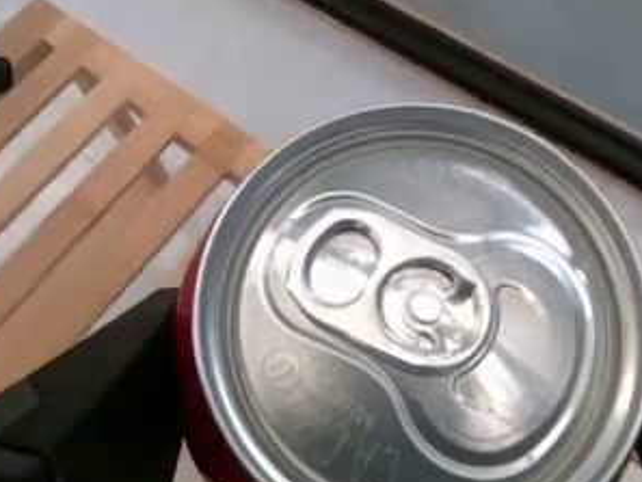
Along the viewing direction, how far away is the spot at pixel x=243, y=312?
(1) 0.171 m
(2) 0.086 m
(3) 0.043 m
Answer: (2)
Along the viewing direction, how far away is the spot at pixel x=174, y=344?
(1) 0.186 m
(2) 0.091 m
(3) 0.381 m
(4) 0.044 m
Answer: (2)
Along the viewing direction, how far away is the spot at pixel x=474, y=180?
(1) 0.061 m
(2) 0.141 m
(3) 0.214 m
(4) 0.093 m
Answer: (4)
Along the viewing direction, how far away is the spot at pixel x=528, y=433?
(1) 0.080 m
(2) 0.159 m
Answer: (1)
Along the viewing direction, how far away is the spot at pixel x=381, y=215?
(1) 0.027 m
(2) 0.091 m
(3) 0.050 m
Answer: (2)
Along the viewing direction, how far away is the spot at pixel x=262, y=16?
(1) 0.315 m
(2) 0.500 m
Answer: (2)
